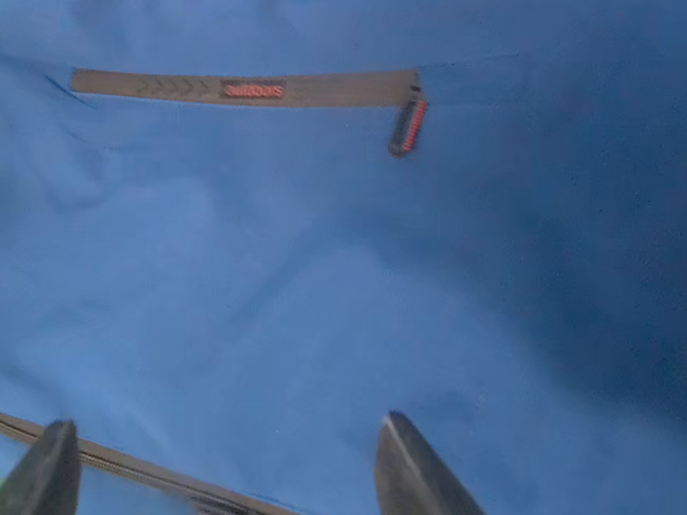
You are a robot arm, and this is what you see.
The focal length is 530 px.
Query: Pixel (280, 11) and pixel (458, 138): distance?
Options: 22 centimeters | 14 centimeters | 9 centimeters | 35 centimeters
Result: 9 centimeters
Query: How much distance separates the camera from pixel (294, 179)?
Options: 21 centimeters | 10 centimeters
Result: 21 centimeters
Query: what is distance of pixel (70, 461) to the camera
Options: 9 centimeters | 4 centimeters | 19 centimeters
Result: 9 centimeters
